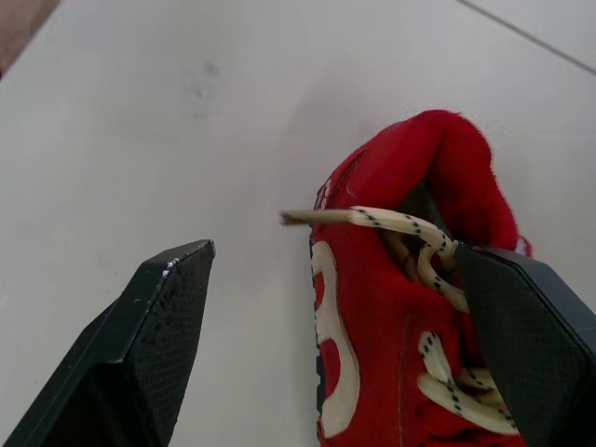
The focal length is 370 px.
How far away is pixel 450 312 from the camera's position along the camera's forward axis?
0.292 feet

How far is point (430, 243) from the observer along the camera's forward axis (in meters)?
0.098

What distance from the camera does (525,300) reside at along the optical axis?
0.069 metres

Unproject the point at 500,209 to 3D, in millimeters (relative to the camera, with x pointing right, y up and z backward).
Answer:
(56, 3, -100)

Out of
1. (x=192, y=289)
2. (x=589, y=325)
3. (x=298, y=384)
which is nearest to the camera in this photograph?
(x=589, y=325)

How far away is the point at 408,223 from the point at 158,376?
0.224ft

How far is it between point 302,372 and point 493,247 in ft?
0.245

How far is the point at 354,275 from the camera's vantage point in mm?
103

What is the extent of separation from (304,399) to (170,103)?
12.5 cm

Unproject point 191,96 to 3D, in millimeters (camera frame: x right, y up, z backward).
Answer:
(-45, 51, -150)

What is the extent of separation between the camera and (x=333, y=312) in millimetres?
113

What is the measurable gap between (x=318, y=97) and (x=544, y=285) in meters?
0.113

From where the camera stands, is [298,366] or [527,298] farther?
[298,366]

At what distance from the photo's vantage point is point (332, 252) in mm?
111

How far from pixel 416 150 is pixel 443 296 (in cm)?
4.1

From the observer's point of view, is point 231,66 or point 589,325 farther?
point 231,66

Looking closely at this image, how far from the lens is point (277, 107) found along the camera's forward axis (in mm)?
151

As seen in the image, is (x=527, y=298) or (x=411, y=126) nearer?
(x=527, y=298)

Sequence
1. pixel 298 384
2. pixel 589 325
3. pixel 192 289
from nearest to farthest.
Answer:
1. pixel 589 325
2. pixel 192 289
3. pixel 298 384

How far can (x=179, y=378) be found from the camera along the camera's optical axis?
7.3cm

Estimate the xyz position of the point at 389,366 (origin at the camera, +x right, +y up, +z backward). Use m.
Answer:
(0.023, -0.038, -0.093)

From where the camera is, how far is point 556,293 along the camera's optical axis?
0.217 ft

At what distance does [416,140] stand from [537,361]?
0.062 metres
